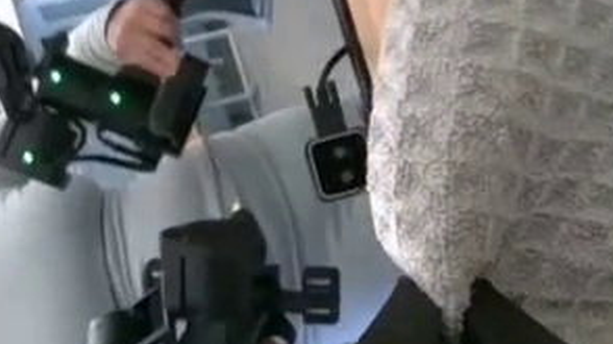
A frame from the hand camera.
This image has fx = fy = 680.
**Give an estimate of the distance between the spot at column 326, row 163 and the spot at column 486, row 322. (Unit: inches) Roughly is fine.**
15 in

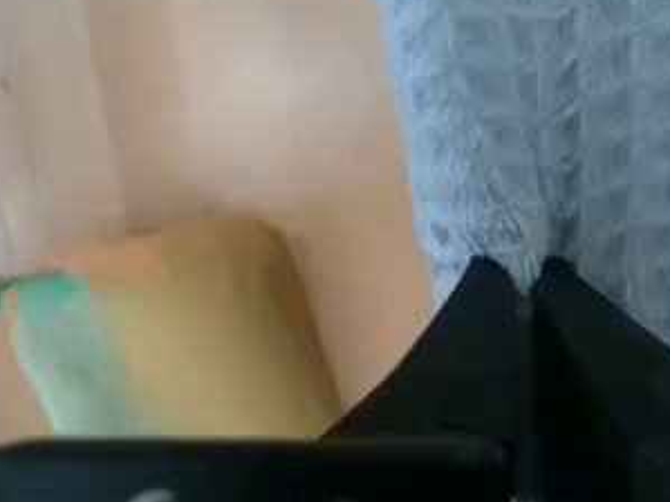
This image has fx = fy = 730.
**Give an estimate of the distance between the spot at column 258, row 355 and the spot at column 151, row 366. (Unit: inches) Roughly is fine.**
1 in

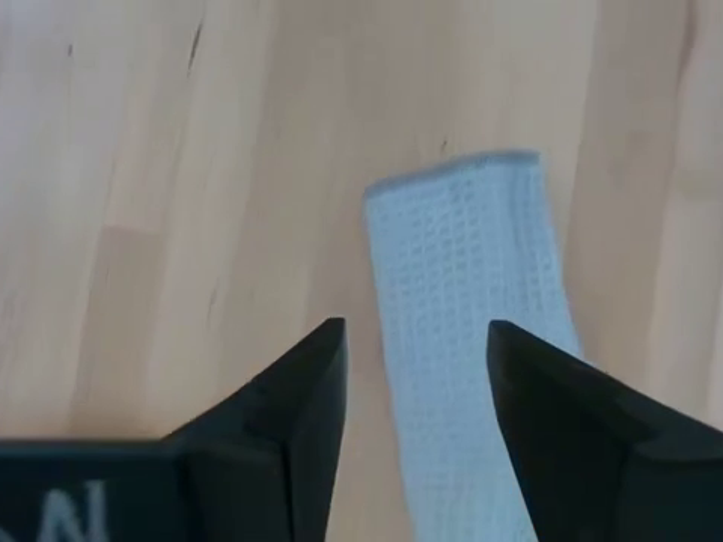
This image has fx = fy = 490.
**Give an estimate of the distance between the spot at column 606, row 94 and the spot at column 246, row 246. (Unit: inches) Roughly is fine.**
9 in

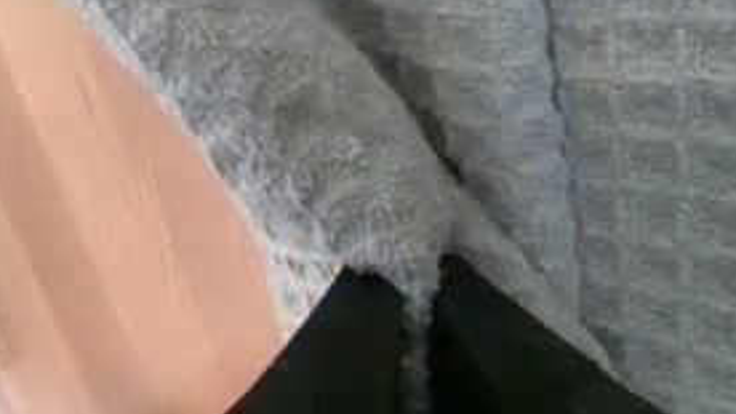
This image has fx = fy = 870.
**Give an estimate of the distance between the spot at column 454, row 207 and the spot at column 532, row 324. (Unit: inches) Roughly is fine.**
1 in

